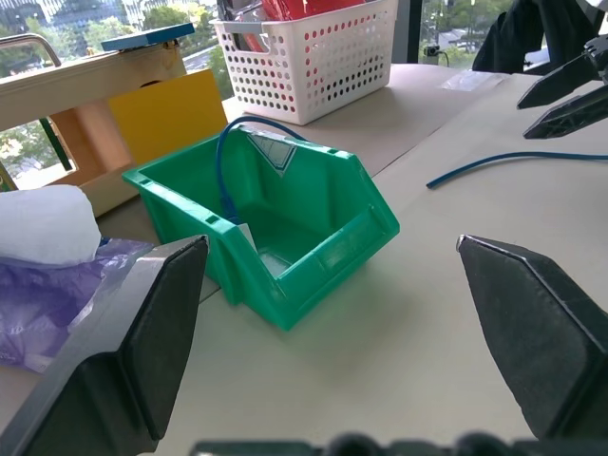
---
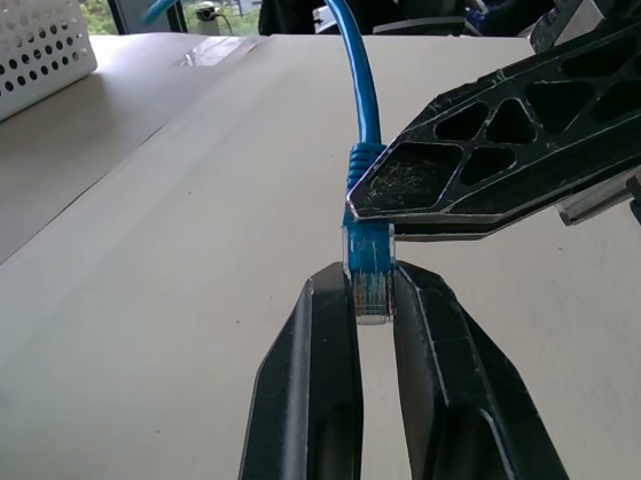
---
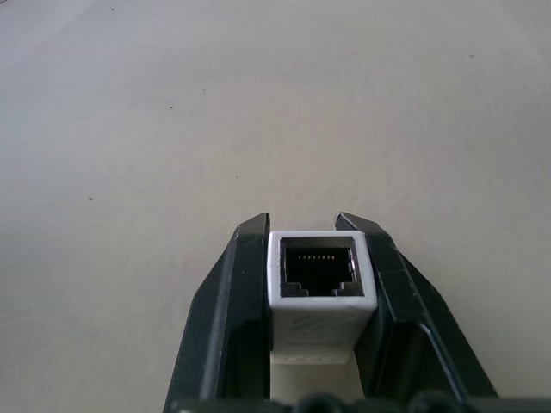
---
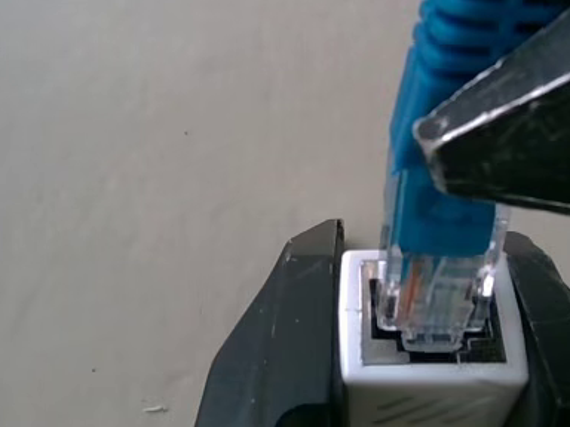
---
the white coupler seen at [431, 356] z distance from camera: 7 cm
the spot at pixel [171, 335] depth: 10 cm
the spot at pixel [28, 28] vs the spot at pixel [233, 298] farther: the spot at pixel [28, 28]
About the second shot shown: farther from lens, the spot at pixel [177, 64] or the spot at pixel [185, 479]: the spot at pixel [177, 64]
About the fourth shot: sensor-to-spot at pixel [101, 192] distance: 11 cm
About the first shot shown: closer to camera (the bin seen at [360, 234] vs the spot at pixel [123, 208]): the bin seen at [360, 234]
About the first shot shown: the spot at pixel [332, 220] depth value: 30 cm
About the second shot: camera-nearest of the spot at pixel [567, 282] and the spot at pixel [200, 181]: the spot at pixel [567, 282]
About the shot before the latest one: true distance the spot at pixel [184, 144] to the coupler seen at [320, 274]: 9 cm
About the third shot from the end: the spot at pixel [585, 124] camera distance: 8 cm
